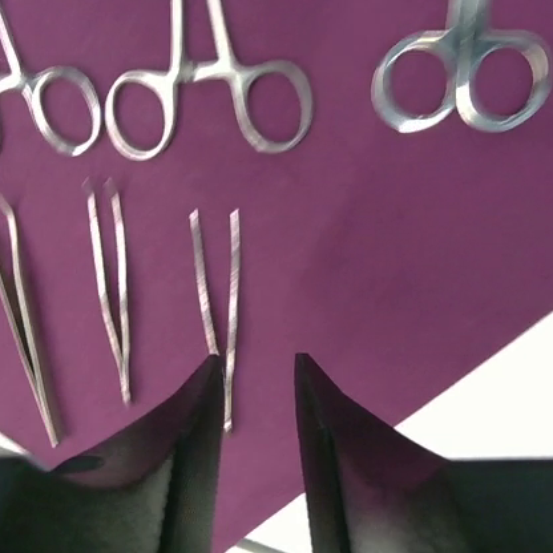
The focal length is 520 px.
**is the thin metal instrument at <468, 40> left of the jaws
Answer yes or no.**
No

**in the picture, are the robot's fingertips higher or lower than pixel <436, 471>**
Higher

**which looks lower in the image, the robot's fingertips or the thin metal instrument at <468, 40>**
The robot's fingertips

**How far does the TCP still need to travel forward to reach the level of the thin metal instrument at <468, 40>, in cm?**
Roughly 7.9 centimetres

